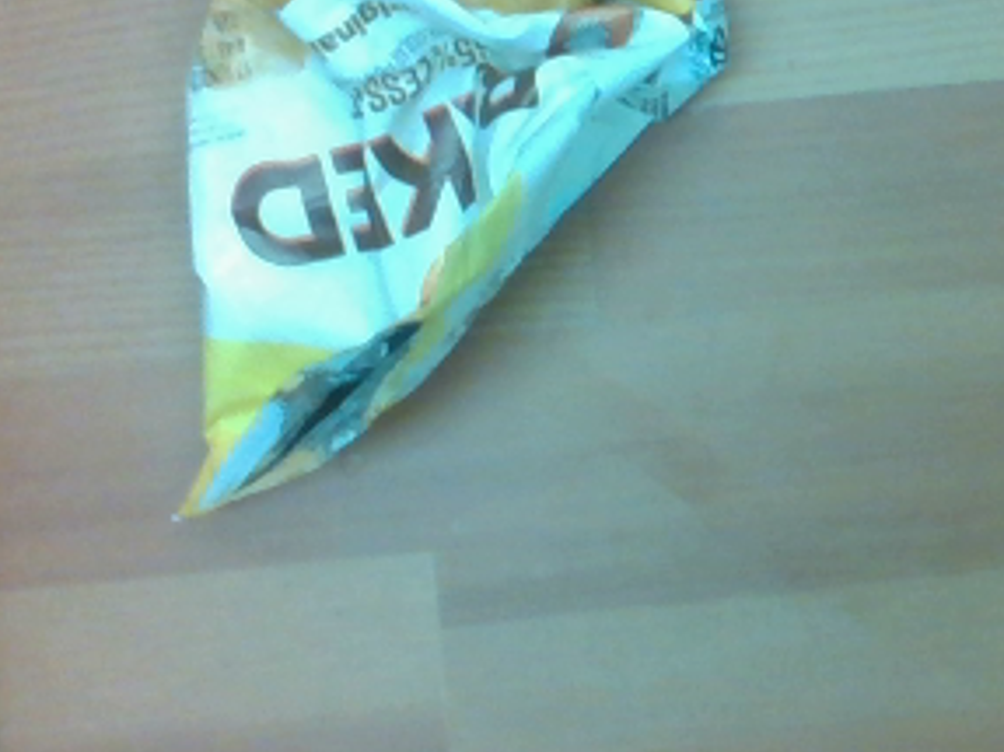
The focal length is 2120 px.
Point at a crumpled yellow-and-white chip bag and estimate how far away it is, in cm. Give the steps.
Location: (432, 92)
Opposite edges: (190, 112), (659, 120)
Size in pixels = √((659 - 190)² + (120 - 112)²) = 469 px
Actual size ≈ 9.2 cm
Distance = focal length × actual size / size in pixels = 2120 × 9.2 / 469 = 41.6 cm
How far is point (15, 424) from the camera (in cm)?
44.4
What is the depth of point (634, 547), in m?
0.439
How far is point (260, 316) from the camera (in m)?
0.421
